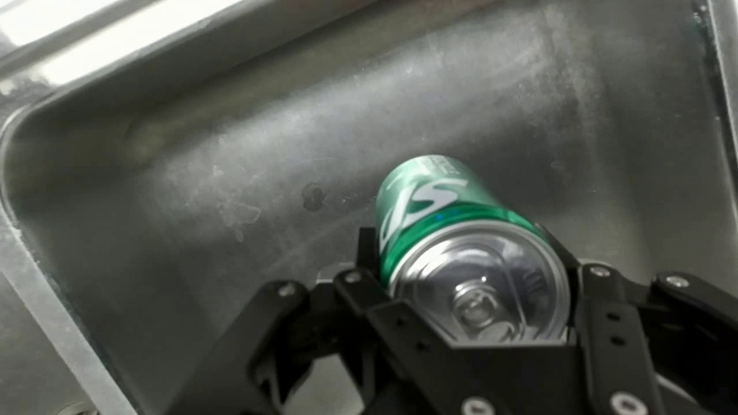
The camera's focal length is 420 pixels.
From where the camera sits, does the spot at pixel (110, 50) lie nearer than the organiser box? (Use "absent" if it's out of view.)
absent
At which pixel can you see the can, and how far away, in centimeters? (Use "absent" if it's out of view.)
(438, 198), 14.7 cm
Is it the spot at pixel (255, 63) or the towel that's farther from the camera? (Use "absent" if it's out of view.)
absent
